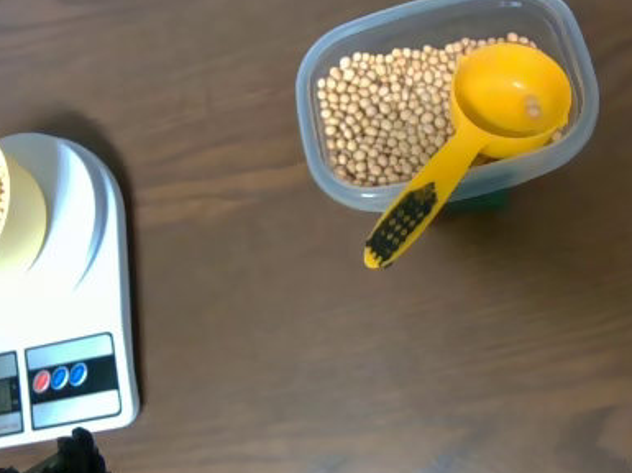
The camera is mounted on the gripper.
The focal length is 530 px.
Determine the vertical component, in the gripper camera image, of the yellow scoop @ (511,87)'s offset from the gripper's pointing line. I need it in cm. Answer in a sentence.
The yellow scoop @ (511,87) is 4 centimeters up.
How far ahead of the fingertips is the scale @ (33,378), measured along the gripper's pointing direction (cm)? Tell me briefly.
22 centimeters from the fingertips.
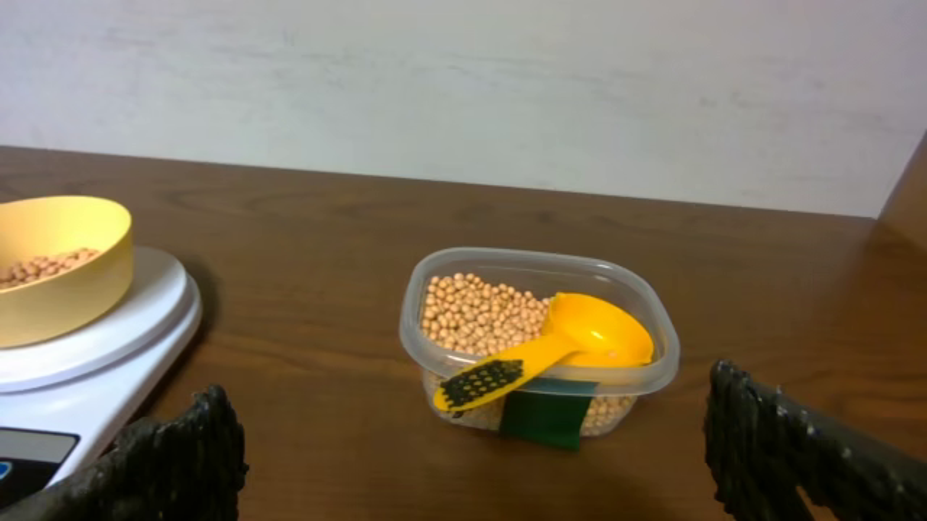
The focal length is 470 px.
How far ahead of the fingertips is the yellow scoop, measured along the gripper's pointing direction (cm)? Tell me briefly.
18 centimeters from the fingertips.
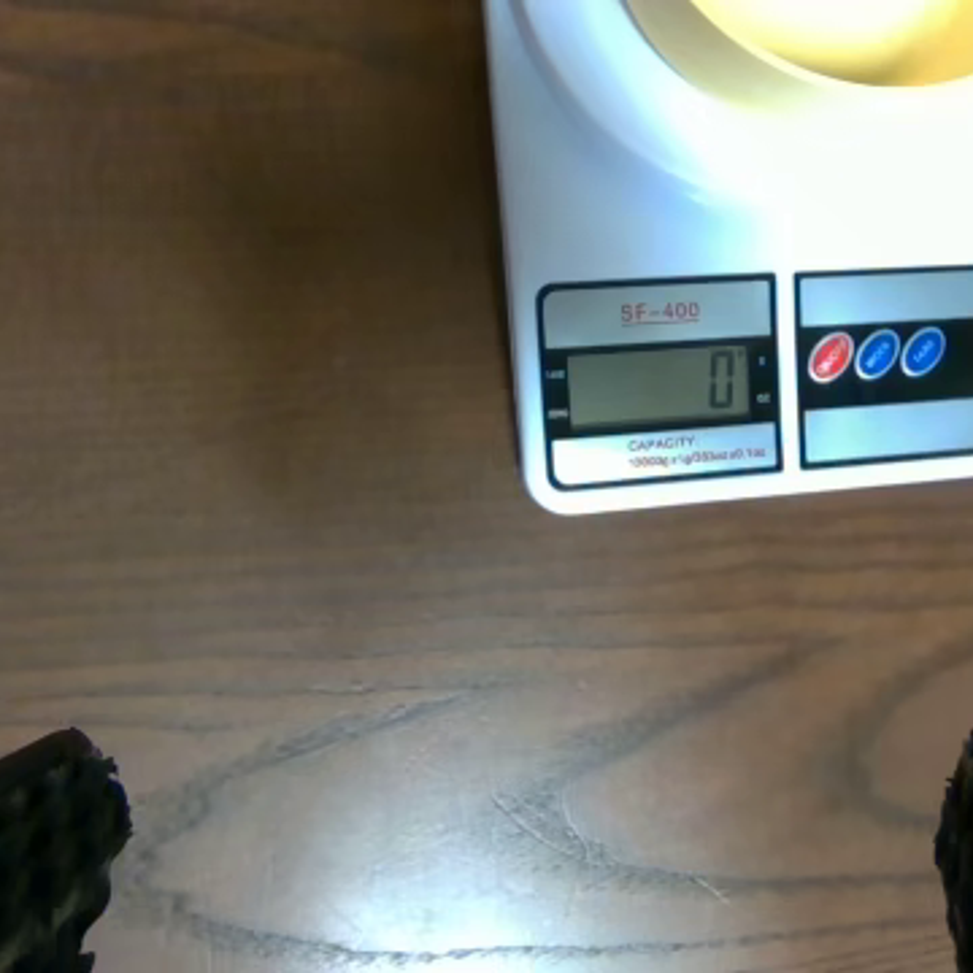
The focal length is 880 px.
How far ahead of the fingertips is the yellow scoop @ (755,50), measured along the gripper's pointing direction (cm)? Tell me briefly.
13 centimeters from the fingertips.
